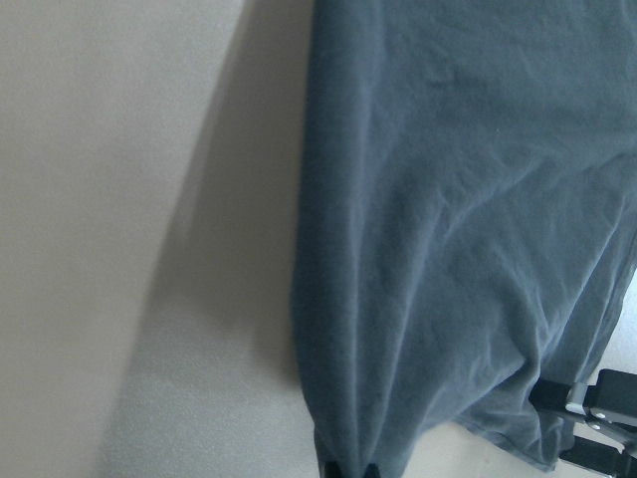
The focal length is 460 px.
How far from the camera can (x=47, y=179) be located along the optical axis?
14.2 centimetres

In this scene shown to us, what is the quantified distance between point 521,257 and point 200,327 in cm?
18.7

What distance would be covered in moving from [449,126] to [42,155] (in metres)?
0.173

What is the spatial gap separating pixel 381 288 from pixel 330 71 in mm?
95

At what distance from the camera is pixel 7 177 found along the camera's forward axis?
0.449ft

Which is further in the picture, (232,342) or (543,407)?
(543,407)

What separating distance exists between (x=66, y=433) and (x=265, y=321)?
0.263ft

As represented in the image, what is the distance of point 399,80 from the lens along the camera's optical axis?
20.8cm

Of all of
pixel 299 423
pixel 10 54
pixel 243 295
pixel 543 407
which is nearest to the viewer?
pixel 10 54

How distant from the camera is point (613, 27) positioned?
0.291m

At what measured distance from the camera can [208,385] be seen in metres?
0.183

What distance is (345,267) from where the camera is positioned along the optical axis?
0.608 ft

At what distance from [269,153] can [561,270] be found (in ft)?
0.698

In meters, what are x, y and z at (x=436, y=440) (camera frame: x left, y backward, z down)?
(-0.068, -0.269, 0.116)

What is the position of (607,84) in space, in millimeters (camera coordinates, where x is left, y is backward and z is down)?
(-186, -297, -102)

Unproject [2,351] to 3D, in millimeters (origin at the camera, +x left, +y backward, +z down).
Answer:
(98, -142, 34)

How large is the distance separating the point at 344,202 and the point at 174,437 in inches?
4.45

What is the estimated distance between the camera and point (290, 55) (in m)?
0.182

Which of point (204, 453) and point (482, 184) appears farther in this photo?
point (482, 184)

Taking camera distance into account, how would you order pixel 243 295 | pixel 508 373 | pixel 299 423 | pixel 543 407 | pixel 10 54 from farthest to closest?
pixel 543 407, pixel 508 373, pixel 299 423, pixel 243 295, pixel 10 54

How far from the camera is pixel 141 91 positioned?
0.504 ft

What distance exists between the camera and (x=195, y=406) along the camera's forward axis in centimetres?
18.2

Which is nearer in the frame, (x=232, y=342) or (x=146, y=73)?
(x=146, y=73)
